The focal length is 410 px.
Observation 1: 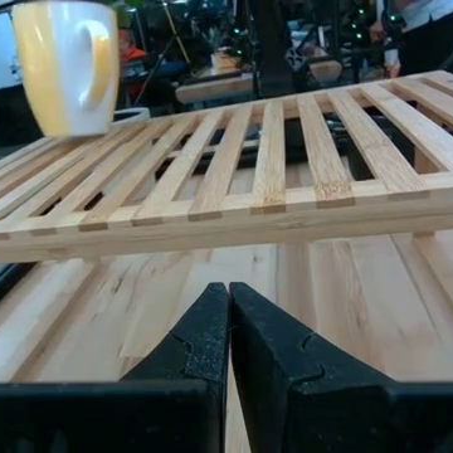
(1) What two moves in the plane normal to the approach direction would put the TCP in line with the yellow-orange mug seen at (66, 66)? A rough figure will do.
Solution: Left: 112 millimetres and up: 68 millimetres.
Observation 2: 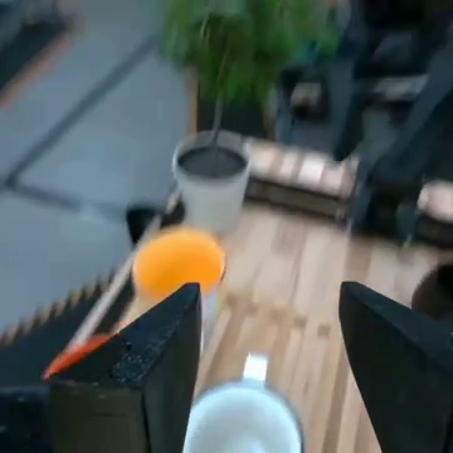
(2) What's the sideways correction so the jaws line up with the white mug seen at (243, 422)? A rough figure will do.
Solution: Left: 4 millimetres.
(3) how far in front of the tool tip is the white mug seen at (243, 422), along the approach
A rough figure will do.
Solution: Roughly 120 millimetres.
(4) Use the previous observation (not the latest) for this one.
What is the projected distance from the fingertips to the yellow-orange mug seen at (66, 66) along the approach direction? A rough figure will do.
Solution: Roughly 261 millimetres.
